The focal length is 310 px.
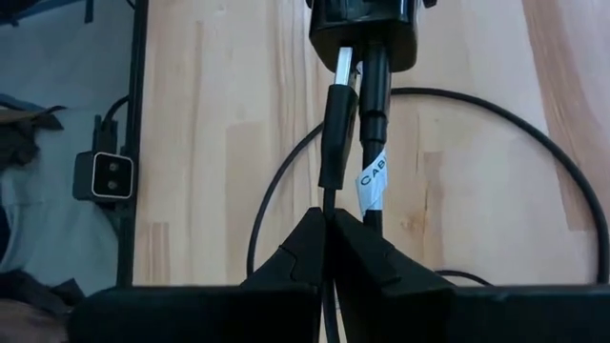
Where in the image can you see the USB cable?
(334, 157)

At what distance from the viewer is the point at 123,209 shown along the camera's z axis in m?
0.332

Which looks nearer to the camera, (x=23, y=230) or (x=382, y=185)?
(x=382, y=185)

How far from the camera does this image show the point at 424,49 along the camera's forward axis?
0.273m

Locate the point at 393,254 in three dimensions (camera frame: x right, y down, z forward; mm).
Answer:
(21, 19, 71)

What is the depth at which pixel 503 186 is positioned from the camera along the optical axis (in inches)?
9.40

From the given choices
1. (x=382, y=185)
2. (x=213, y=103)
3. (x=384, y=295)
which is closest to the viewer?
(x=384, y=295)

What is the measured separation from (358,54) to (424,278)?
70mm

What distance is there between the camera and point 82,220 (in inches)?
24.13

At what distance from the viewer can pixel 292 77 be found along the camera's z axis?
1.000ft

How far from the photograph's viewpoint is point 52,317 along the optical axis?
2.075ft

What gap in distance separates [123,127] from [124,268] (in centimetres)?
15.5

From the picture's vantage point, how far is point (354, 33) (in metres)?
0.091

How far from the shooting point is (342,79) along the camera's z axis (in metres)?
0.097

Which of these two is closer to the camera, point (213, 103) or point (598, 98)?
point (598, 98)

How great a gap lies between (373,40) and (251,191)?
22.5 centimetres

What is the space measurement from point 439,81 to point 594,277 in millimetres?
181

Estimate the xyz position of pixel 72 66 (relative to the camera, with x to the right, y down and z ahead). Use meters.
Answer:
(-1.210, -0.547, 1.613)
